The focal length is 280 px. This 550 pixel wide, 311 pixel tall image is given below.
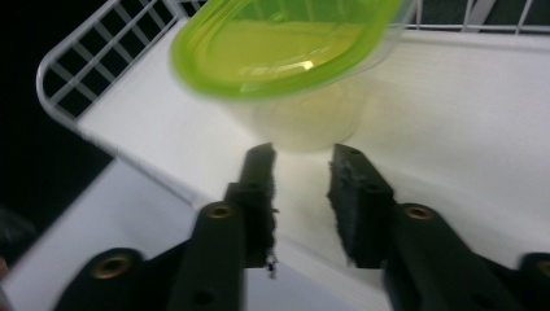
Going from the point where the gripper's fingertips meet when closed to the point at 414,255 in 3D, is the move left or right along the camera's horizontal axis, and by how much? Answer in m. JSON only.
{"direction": "right", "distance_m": 0.019}

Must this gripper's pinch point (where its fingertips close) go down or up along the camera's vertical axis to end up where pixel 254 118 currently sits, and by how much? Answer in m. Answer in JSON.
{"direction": "up", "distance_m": 0.030}

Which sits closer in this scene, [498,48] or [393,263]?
[393,263]

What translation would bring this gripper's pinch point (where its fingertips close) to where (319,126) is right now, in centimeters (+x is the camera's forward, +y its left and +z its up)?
(5.0, -1.7, 2.3)

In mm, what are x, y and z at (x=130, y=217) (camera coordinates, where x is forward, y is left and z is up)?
(441, 226, -97)

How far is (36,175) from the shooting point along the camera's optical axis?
1.611 ft

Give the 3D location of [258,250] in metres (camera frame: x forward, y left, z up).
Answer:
(0.085, 0.005, -0.029)

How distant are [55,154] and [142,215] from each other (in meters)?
0.224

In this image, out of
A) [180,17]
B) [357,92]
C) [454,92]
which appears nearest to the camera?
[454,92]

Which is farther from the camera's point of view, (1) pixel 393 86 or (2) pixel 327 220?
(1) pixel 393 86

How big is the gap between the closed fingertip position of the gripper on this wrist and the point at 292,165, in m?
0.041

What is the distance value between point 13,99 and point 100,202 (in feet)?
0.672

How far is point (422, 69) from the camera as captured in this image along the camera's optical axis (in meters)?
0.160

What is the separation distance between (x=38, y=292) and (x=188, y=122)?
435 mm

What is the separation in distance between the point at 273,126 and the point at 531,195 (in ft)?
0.407

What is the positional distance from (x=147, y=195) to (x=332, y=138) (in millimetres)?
390

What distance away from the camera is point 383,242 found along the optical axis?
73 millimetres

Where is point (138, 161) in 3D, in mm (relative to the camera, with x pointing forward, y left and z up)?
(197, 95, -4)

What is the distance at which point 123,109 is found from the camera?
0.239m

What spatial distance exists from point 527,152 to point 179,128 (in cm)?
19.3

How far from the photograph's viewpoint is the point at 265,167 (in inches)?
3.70

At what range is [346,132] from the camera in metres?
0.154

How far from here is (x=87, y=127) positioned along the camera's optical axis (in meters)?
0.242

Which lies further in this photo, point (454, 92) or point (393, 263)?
point (454, 92)

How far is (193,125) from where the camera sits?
19.6cm

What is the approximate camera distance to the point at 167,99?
22.5cm

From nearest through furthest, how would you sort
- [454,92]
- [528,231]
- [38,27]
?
[528,231] < [454,92] < [38,27]
